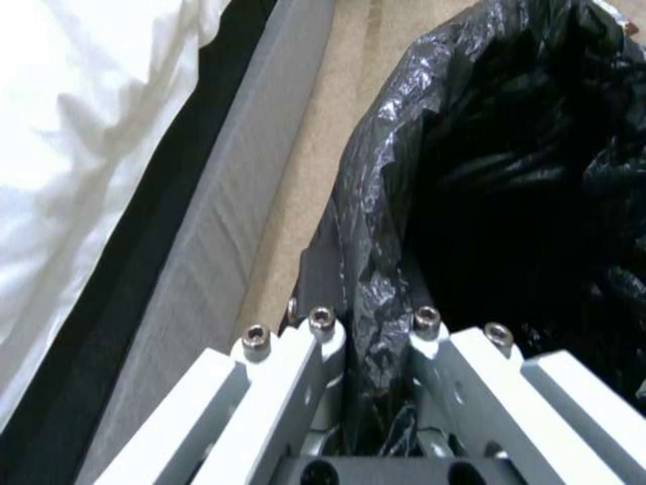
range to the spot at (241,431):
6.5 cm
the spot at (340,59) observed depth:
93.9 cm
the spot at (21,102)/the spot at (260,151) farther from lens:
the spot at (260,151)
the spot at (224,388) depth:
7.8 cm
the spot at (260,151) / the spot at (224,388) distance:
58.1 cm
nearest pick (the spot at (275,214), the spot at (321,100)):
the spot at (275,214)
